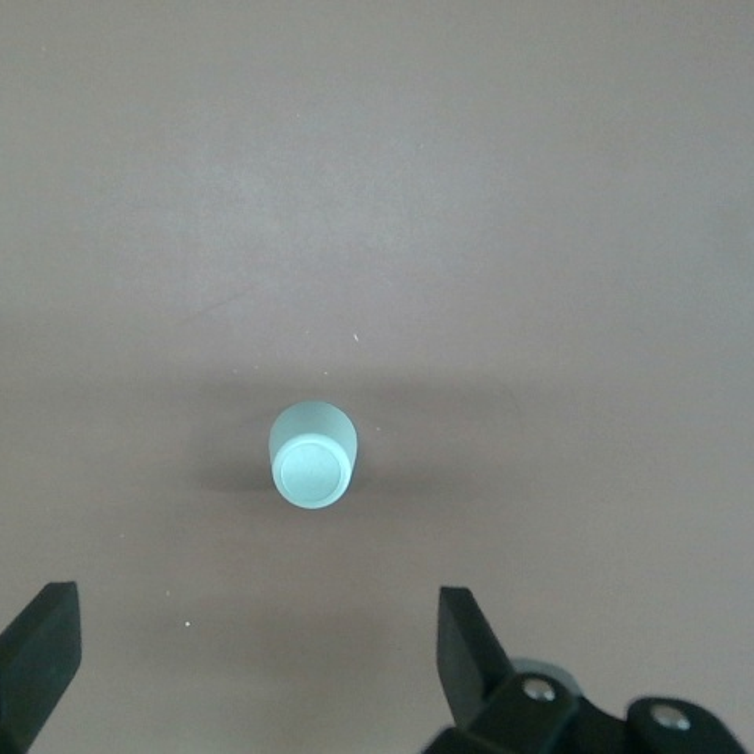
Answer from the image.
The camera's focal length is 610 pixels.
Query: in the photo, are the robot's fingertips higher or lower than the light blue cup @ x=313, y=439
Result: The robot's fingertips are lower in the photo.
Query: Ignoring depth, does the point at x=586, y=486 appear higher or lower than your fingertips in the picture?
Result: The point at x=586, y=486 is higher in the picture.
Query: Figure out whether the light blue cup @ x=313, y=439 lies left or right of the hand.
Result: Easy: right.
